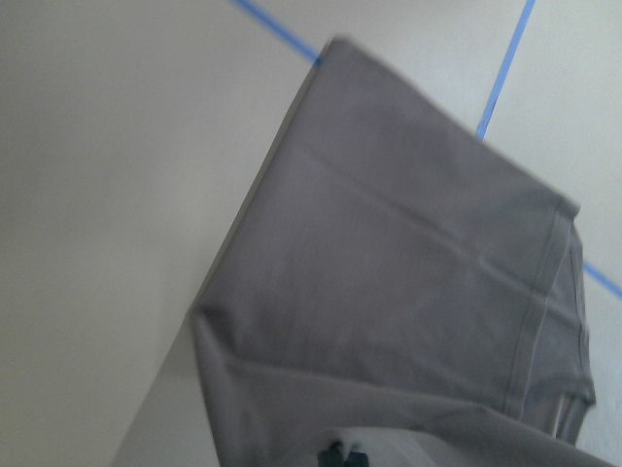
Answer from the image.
Report the depth value at the point at (427, 141). Measure in cm. Answer in JSON.
Answer:
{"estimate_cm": 42.0}
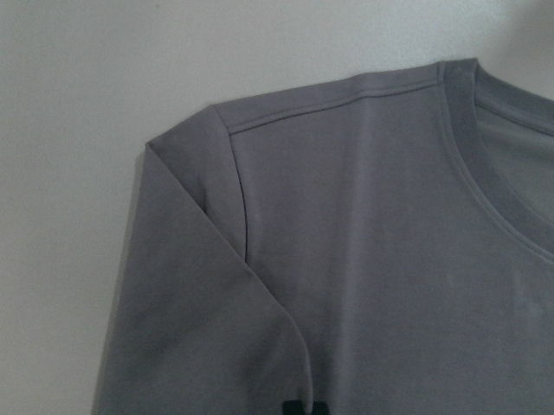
Report the depth value at the point at (425, 335). Measure in cm. Answer in JSON.
Answer:
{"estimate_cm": 20.4}
